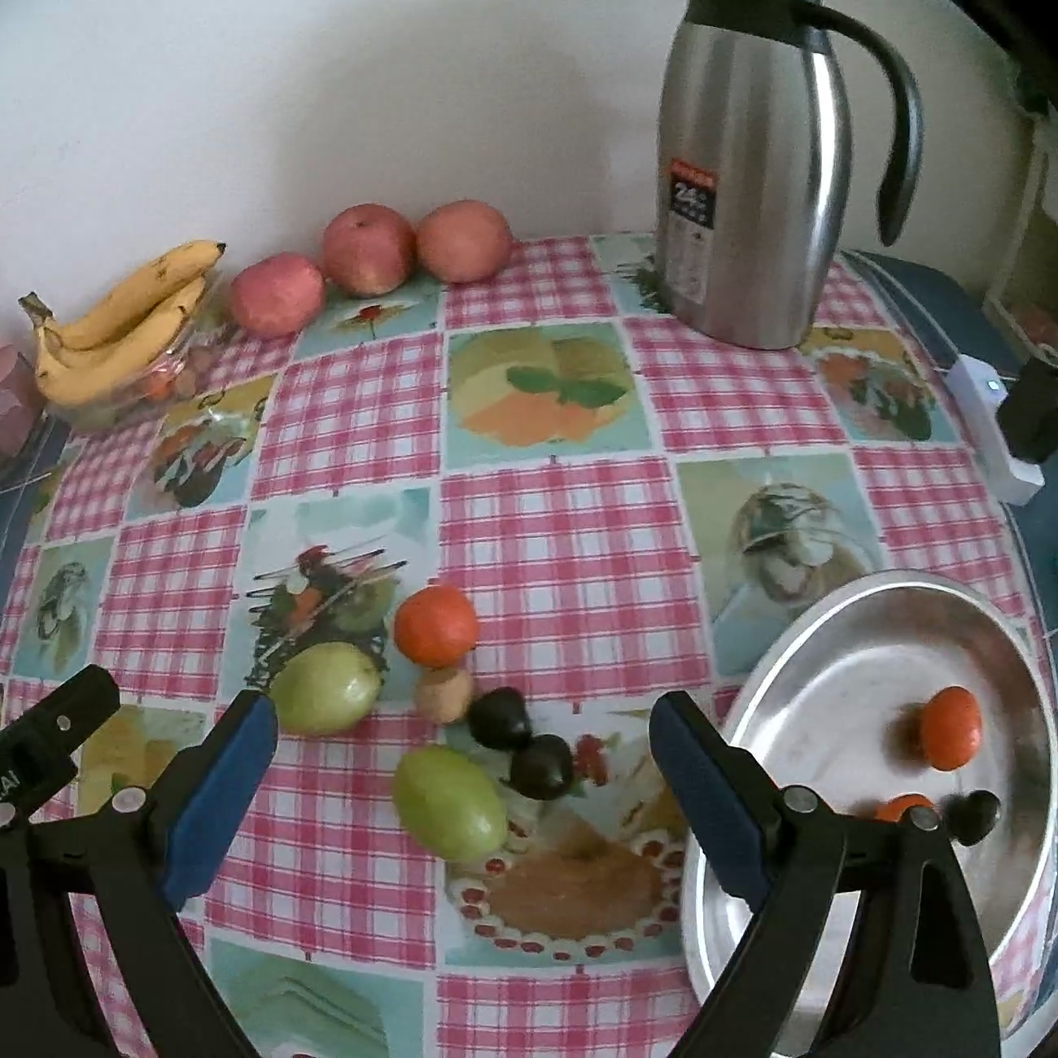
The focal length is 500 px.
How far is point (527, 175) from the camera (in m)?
0.314
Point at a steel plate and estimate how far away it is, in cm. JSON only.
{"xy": [779, 660], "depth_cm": 16.3}
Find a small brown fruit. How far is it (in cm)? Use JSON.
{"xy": [444, 692], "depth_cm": 19.7}
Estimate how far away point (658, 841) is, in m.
0.171
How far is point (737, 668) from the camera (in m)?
0.195
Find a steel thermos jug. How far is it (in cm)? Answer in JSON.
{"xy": [746, 179], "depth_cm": 17.6}
